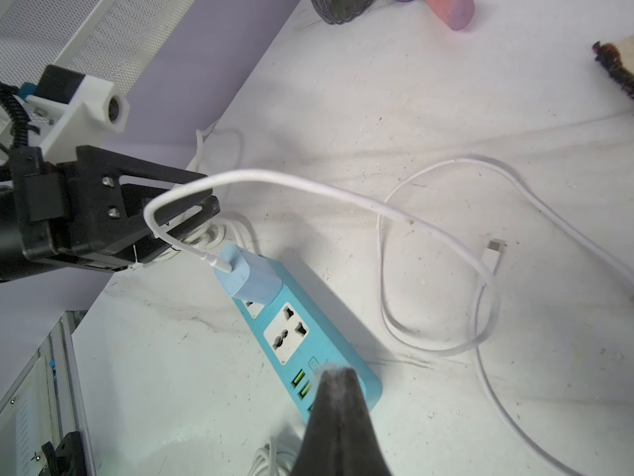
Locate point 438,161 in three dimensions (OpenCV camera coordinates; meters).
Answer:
(0.112, -0.066, 0.236)

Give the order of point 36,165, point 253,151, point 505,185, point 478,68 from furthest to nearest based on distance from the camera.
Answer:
point 253,151, point 478,68, point 505,185, point 36,165

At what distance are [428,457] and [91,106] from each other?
33.5 cm

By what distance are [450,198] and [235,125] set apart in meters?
0.36

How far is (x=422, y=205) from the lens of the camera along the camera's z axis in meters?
0.23

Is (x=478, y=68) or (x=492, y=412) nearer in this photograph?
(x=492, y=412)

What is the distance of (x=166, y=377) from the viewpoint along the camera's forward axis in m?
0.32

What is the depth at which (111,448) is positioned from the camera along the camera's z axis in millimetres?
330

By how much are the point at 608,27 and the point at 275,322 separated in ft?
1.16

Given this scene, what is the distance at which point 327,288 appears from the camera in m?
0.25

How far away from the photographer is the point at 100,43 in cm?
26.4

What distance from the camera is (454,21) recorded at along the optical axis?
0.845 ft

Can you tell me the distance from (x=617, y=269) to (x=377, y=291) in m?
0.15

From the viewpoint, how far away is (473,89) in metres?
0.24

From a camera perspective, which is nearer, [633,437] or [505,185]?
[633,437]

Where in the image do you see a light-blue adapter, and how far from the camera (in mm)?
[247,276], 212 mm

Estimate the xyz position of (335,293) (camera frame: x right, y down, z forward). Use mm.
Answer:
(17, 47, 246)

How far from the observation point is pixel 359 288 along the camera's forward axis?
235 millimetres
